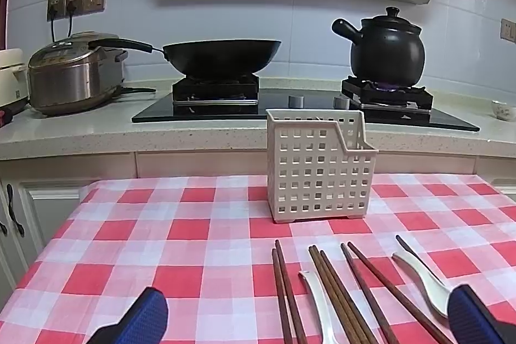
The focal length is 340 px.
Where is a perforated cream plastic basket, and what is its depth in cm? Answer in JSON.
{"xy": [319, 157], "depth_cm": 45.2}
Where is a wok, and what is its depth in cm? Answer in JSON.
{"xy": [210, 61], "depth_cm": 71.9}
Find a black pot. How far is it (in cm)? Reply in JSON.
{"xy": [386, 45], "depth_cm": 79.3}
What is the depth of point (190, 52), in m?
0.695
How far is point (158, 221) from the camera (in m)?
0.457
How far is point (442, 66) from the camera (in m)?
1.204
